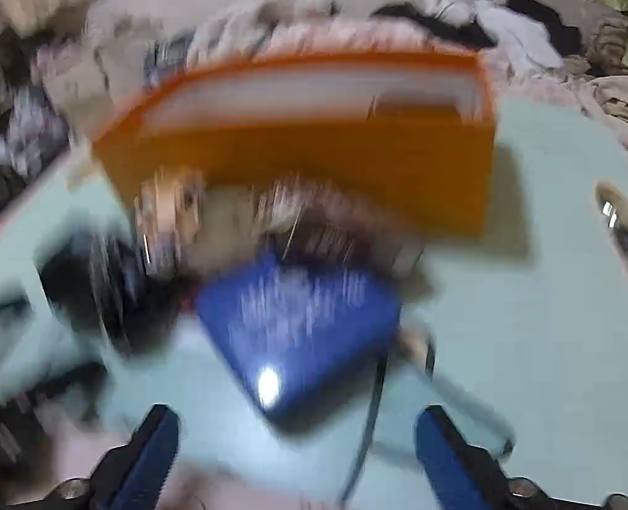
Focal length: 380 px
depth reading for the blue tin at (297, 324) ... 14.2 centimeters
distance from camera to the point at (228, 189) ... 19.9 centimeters
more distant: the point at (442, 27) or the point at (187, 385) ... the point at (442, 27)
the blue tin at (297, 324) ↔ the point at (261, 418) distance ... 4.0 centimeters
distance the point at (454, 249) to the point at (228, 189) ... 12.3 centimeters
